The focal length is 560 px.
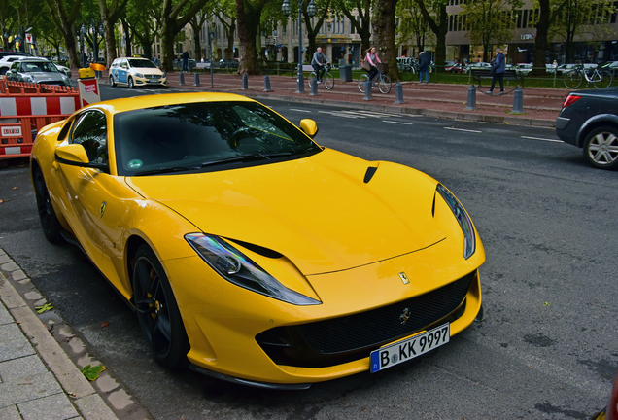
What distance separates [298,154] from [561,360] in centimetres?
216

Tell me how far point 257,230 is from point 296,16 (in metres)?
60.6

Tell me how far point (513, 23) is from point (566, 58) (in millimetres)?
13589

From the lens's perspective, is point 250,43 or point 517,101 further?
point 250,43

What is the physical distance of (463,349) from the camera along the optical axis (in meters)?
3.19

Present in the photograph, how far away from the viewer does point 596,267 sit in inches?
174

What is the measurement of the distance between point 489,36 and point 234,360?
70.4 m

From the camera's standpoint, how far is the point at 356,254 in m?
2.76

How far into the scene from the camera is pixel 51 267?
4.79 meters

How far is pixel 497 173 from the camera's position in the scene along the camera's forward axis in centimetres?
810

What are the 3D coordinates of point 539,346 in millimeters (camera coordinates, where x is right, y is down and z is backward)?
(1348, 797, -3244)

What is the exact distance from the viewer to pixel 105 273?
3693 mm

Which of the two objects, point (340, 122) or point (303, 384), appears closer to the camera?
point (303, 384)

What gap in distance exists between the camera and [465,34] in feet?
258

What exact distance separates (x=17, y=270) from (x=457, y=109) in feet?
49.1

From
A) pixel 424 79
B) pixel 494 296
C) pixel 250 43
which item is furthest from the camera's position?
pixel 250 43

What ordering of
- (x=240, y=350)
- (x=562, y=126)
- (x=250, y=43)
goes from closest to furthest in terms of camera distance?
(x=240, y=350) < (x=562, y=126) < (x=250, y=43)

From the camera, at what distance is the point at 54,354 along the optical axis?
3.17m

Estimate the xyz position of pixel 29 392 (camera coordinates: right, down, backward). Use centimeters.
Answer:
(-140, 91, -278)

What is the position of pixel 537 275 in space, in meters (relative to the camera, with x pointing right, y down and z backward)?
(1.77, 0.51, -4.30)

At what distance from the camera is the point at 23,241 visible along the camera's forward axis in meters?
5.50

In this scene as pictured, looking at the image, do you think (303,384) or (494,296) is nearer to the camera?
(303,384)

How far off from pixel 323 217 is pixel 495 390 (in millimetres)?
1247
